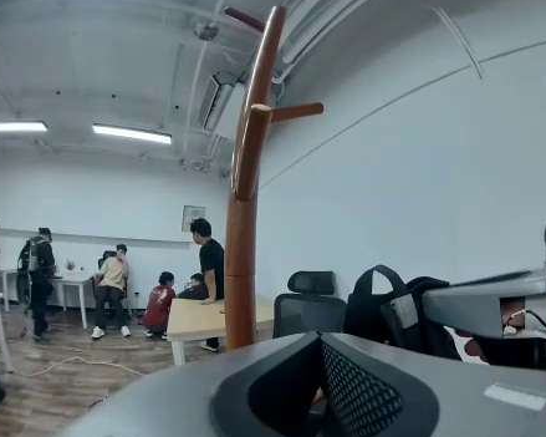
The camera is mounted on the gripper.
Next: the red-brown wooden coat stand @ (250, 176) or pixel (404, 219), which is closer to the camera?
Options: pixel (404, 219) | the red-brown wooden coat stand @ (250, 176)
the red-brown wooden coat stand @ (250, 176)
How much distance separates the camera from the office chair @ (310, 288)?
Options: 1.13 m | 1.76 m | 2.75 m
1.13 m
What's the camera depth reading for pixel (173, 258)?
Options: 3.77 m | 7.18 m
3.77 m
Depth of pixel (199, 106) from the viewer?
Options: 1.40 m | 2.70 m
2.70 m
